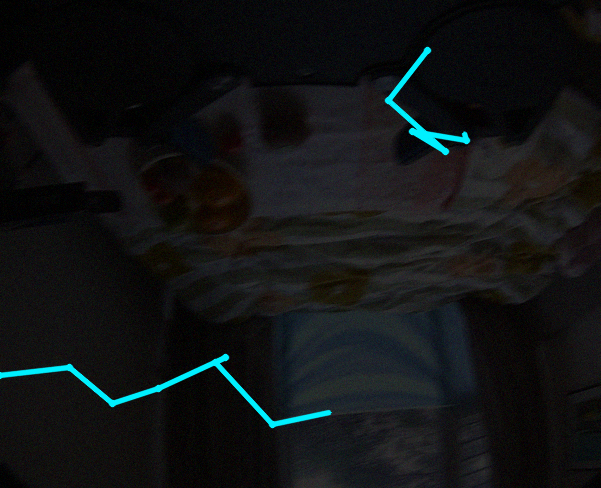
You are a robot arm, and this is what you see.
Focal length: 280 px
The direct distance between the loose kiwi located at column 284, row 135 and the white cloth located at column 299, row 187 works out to 137 millimeters.
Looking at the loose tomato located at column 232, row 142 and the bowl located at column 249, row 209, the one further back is the bowl.
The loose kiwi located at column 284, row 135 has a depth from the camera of 330 millimeters.
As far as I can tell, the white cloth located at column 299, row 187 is 458 millimeters from the camera.
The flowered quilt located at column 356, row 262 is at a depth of 997 millimeters.
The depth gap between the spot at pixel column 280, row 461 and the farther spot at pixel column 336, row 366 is 459 millimeters.
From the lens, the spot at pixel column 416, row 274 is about 1077 millimeters away.
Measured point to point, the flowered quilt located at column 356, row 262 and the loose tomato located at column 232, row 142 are 744 millimeters apart.
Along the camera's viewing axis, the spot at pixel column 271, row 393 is 1215 millimeters out.
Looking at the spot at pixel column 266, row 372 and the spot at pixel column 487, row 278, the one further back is the spot at pixel column 266, row 372.
